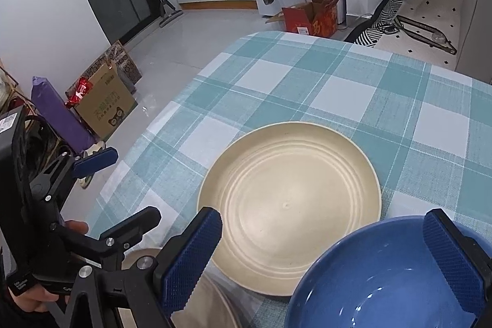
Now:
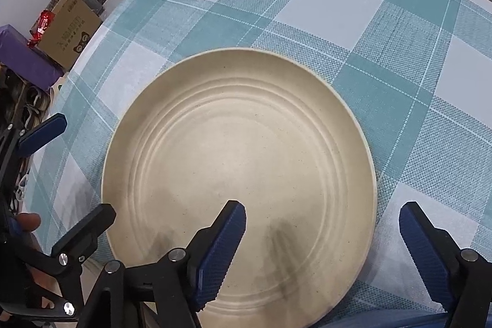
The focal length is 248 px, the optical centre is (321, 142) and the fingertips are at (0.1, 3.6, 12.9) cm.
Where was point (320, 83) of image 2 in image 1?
[346, 139]
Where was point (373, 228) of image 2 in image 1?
[379, 218]
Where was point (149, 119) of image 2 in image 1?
[231, 167]
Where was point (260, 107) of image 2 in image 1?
[309, 157]
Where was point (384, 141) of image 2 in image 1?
[384, 169]
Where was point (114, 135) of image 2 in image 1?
[206, 177]
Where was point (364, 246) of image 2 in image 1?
[375, 230]
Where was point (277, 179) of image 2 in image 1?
[322, 197]
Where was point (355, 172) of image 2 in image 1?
[369, 187]
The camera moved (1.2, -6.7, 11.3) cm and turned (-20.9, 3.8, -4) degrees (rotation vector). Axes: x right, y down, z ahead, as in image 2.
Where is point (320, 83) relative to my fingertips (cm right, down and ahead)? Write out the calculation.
Match in image 1: (346, 139)
Lens distortion: small
With the camera's turn undone = (346, 139) rotated by (20.9, -3.8, 4) degrees = (334, 45)
Shift in y = 45 − 83 = -38 px
Pixels from centre = 45 − 142 = -97 px
Depth = (focal length × move down − pixels from centre × move ahead) ÷ shift = (248 × (-6.7) − (-97) × 11.3) ÷ (-38) = (-1661.6 − (-1096.1)) ÷ (-38) = -565.5 ÷ (-38) = 14.9 cm
Right of the camera = (x − centre x) × depth ÷ focal length = (320 − 321) × 14.9 ÷ 248 = -0.1 cm
Down from the camera = (y − centre y) × depth ÷ focal length = (83 − 142) × 14.9 ÷ 248 = -3.5 cm
From the fingertips = (right, down, depth) − fingertips = (-0.1, -3.5, 14.9) − (0.1, 3.6, 12.9) = (-0.2, -7.1, 2.0) cm
Would closing now pinch that exact spot? no
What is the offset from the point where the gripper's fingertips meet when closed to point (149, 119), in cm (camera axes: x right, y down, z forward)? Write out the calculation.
Match in image 1: (231, 167)
Lens distortion: too large to triangulate
Depth by eye ≈ 15.9 cm
Right of the camera ≈ -13.5 cm
Down from the camera ≈ -1.8 cm
From the fingertips = (right, down, depth) − fingertips = (-13.5, -1.8, 15.9) − (0.1, 3.6, 12.9) = (-13.6, -5.4, 3.0) cm
Would closing now pinch that exact spot? no
